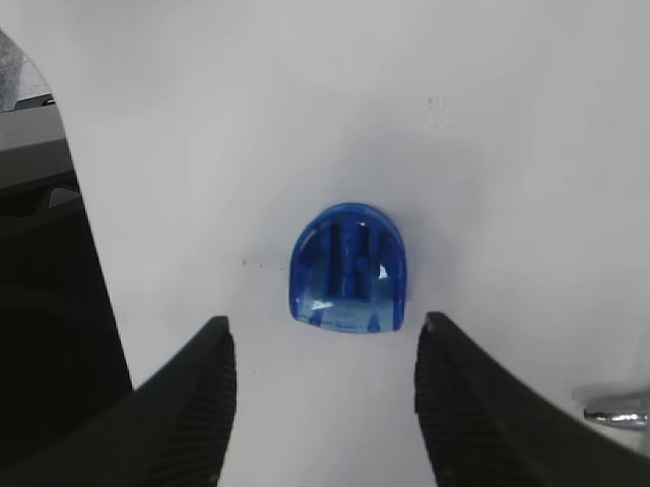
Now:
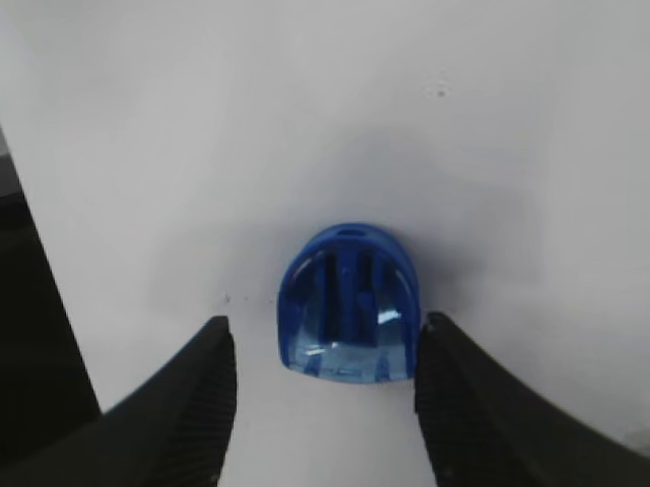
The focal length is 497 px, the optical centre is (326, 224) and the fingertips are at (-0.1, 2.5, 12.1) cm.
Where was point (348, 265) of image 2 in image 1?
[350, 232]
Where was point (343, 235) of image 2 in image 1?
[345, 210]
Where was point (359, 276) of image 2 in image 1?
[358, 242]
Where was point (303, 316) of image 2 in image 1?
[309, 277]
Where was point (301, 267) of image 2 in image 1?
[308, 236]
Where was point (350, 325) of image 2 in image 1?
[349, 283]
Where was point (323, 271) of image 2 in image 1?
[329, 235]
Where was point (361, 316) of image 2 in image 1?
[358, 276]
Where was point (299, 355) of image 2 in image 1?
[305, 309]
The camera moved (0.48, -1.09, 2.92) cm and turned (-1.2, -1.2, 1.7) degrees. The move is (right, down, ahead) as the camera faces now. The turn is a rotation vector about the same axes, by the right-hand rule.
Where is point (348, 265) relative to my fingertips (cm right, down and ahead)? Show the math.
Same point in image 1: (350, 232)
Lens distortion: small
Corrected for the turn = (350, 232) rotated by (1.2, 1.2, -1.7) degrees = (361, 221)
Disparity in y = 221 - 265 = -44 px
Pixels from centre = 221 - 224 = -3 px
Depth = (focal length * move down - pixels from centre * move ahead) / disparity = (497 * (-1.09) - (-3) * 2.92) / (-44) = (-541.73 - (-8.76)) / (-44) = -532.97 / (-44) = 12.1 cm
Right of the camera = (x - centre x) * depth / focal length = (348 - 326) * 12.1 / 497 = 0.5 cm
Down from the camera = (y - centre y) * depth / focal length = (265 - 224) * 12.1 / 497 = 1.0 cm
From the fingertips = (right, down, depth) - fingertips = (0.5, 1.0, 12.1) - (-0.1, 2.5, 12.1) = (0.6, -1.5, 0.0) cm
Would the fingertips close on that exact spot? maybe
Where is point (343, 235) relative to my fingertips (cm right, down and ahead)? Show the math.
Same point in image 1: (345, 210)
Lens distortion: small
Corrected for the turn = (345, 210) rotated by (1.2, 1.2, -1.7) degrees = (355, 199)
Disparity in y = 199 - 235 = -36 px
Pixels from centre = 199 - 224 = -25 px
Depth = (focal length * move down - pixels from centre * move ahead) / disparity = (497 * (-1.09) - (-25) * 2.92) / (-36) = (-541.73 - (-73)) / (-36) = -468.73 / (-36) = 13.0 cm
Right of the camera = (x - centre x) * depth / focal length = (343 - 326) * 13.0 / 497 = 0.4 cm
Down from the camera = (y - centre y) * depth / focal length = (235 - 224) * 13.0 / 497 = 0.3 cm
From the fingertips = (right, down, depth) - fingertips = (0.4, 0.3, 13.0) - (-0.1, 2.5, 12.1) = (0.5, -2.2, 0.9) cm
Would the fingertips close on that exact spot? no
